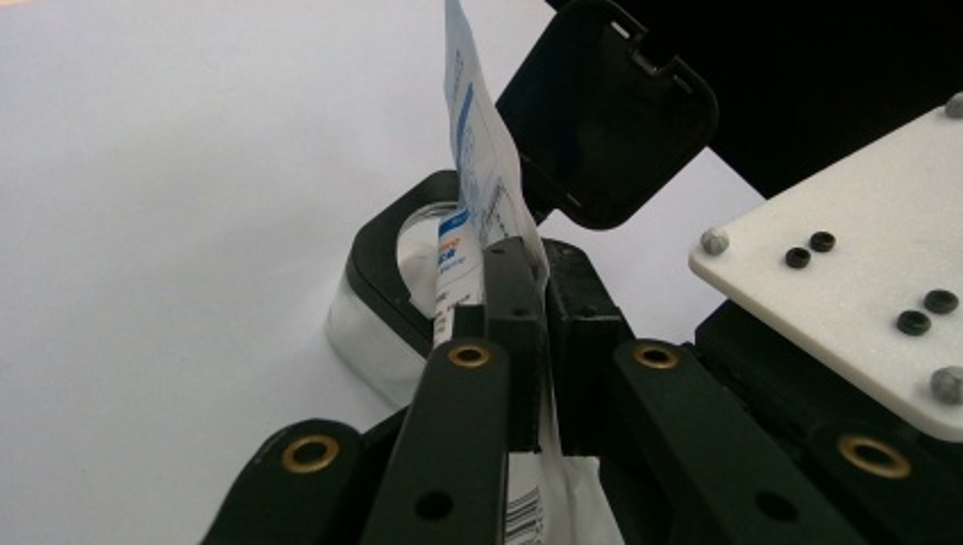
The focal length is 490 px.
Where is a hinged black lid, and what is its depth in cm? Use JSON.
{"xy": [609, 116], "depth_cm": 18.8}
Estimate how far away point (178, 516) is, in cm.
18.6
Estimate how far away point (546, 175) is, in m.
0.211
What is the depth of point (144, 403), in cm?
19.8
